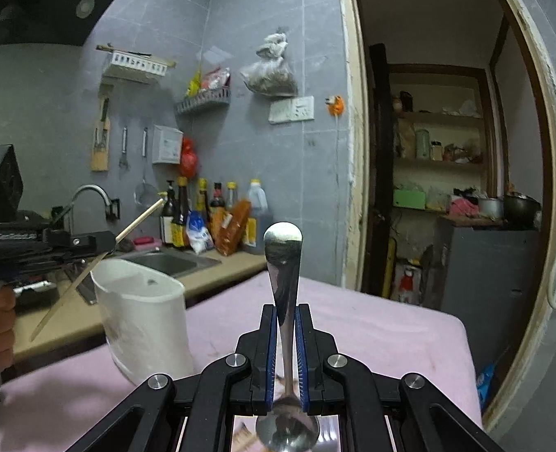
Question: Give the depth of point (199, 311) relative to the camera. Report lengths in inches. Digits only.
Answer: 16.7

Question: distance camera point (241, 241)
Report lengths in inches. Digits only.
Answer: 34.1

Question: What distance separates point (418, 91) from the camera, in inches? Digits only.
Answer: 64.9

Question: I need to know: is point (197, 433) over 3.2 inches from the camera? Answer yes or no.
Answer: No.

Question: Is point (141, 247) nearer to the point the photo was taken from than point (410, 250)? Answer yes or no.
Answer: Yes.

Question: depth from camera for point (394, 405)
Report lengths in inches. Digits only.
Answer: 2.3

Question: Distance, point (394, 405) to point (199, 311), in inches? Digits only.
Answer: 16.6

